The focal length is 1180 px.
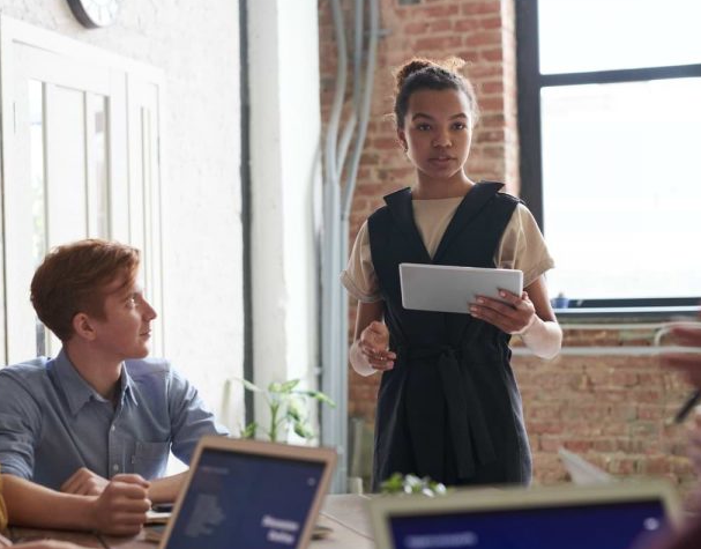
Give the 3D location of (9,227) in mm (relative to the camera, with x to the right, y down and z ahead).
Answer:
(-1015, -141, 3531)

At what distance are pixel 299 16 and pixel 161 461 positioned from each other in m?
3.35

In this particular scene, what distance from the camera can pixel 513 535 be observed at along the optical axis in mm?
1096

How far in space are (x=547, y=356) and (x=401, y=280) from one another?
1.59ft

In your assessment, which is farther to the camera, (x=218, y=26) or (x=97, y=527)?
(x=218, y=26)

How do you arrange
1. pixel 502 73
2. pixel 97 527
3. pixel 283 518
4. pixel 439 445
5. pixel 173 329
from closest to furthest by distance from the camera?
1. pixel 283 518
2. pixel 97 527
3. pixel 439 445
4. pixel 173 329
5. pixel 502 73

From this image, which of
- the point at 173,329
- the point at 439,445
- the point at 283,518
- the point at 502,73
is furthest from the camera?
the point at 502,73

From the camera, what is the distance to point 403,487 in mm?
1581

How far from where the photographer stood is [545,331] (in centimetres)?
288

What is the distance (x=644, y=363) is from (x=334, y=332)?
141 centimetres

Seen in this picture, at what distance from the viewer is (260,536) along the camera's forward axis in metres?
1.44

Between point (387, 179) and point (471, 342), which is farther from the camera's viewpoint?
point (387, 179)

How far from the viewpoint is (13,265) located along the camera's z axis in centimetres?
354

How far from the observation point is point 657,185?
18.1 feet

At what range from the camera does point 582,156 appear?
18.4 feet

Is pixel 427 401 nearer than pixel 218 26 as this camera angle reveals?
Yes

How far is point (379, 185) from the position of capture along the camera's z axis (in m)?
5.62

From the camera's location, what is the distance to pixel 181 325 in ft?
15.3

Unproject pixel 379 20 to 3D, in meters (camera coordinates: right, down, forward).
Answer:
(0.14, -1.21, 5.63)

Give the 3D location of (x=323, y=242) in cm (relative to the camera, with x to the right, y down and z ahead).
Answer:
(-12, -15, 554)

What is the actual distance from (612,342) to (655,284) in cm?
41

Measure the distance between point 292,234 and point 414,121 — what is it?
235cm

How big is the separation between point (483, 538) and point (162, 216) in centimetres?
353
